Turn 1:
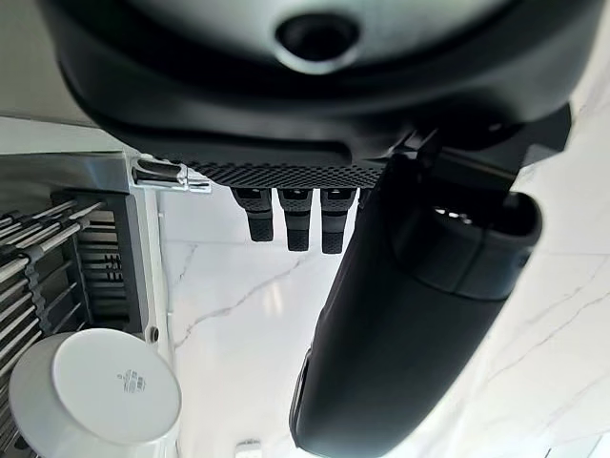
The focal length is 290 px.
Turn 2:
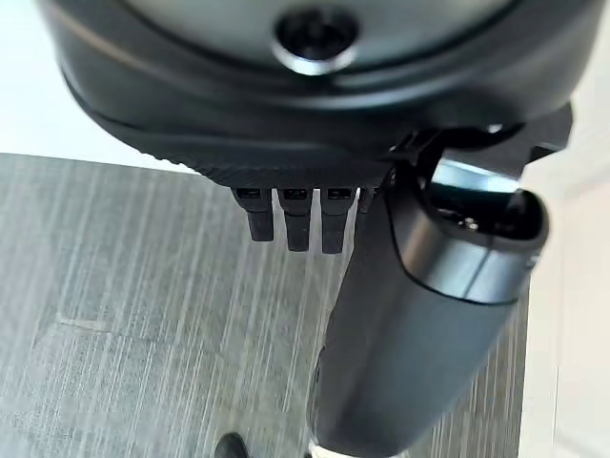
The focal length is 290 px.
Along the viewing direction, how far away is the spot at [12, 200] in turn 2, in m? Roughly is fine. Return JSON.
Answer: {"result_m": 0.70}
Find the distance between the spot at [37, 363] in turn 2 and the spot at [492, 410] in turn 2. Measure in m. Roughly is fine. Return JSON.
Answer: {"result_m": 0.99}
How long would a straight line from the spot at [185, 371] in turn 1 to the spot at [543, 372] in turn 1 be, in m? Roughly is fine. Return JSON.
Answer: {"result_m": 0.92}
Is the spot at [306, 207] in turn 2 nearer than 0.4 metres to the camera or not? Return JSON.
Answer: {"result": true}
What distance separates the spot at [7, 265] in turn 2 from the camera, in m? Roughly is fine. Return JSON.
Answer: {"result_m": 0.68}
